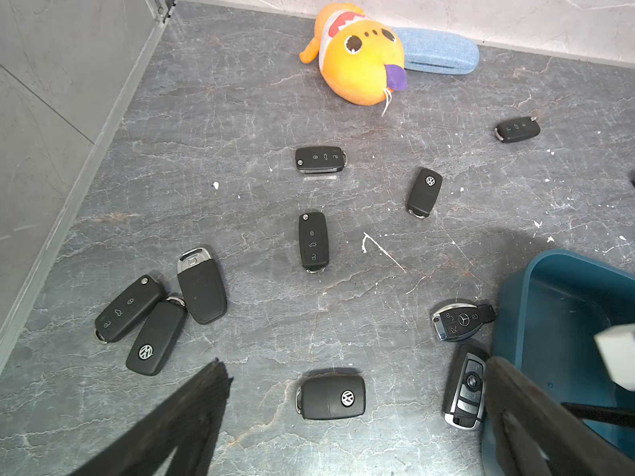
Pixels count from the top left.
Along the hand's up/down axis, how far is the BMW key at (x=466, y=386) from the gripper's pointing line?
Down 6.8 inches
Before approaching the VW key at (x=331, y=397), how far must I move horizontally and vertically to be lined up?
Left 0.9 inches / down 6.7 inches
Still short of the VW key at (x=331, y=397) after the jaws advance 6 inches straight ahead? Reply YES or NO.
NO
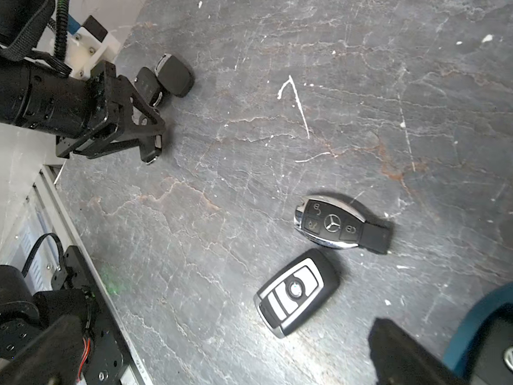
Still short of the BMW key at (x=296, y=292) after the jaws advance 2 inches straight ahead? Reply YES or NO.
YES
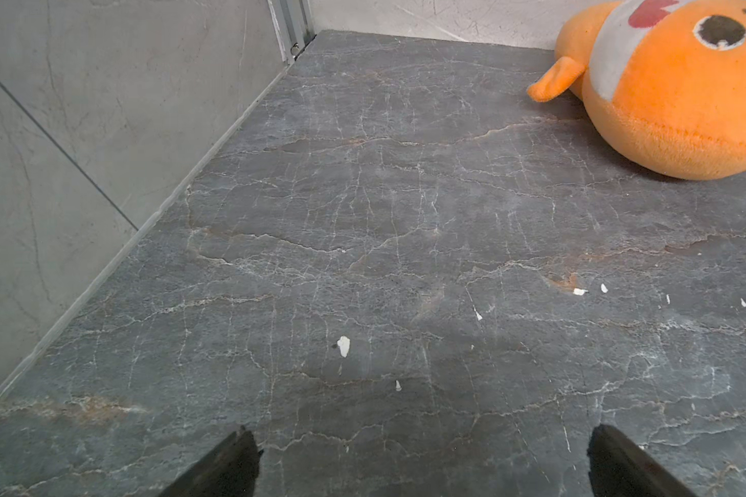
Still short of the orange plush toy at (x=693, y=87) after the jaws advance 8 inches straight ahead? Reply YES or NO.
NO
